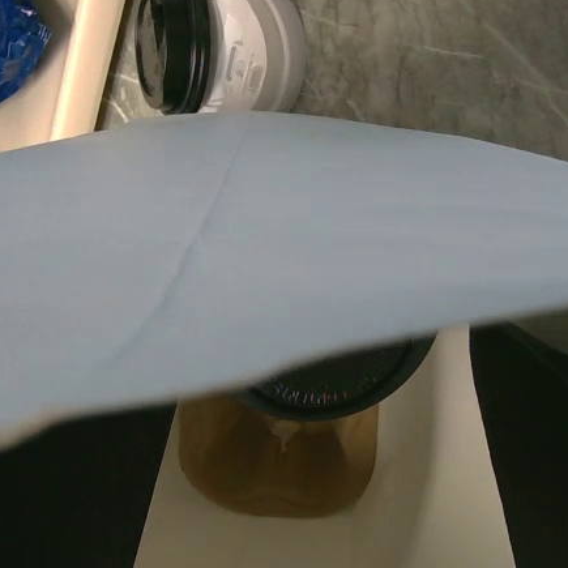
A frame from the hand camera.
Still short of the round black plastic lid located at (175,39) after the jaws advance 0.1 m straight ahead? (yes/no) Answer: Yes.
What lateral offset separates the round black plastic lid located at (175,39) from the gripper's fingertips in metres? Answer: 0.091 m to the left.
